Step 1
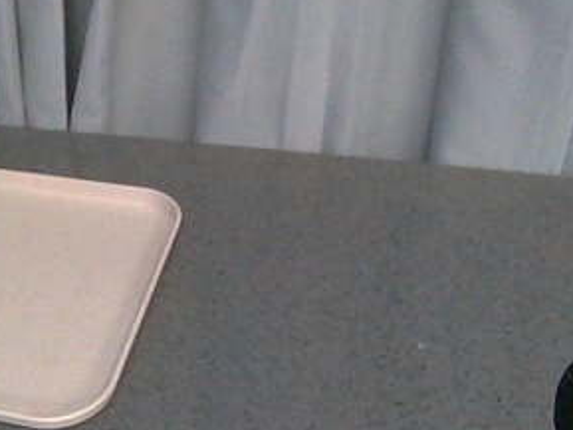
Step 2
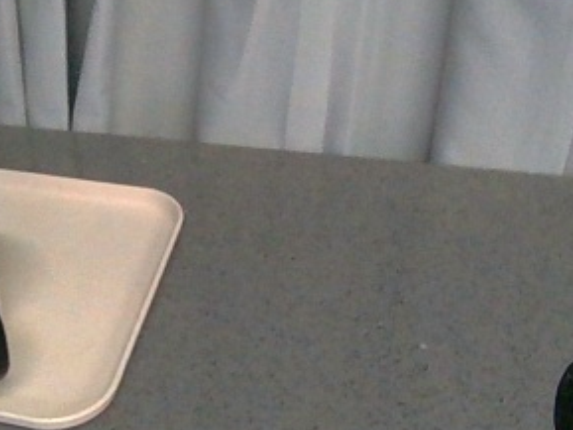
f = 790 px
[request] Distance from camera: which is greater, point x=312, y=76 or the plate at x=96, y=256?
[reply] Point x=312, y=76
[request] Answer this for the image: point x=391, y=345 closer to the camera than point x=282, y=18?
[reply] Yep
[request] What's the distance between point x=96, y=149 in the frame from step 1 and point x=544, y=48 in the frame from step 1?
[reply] 35.1 centimetres
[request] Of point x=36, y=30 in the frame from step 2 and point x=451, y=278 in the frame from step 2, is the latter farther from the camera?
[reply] Nope
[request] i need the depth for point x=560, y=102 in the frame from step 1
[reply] 60.9 centimetres
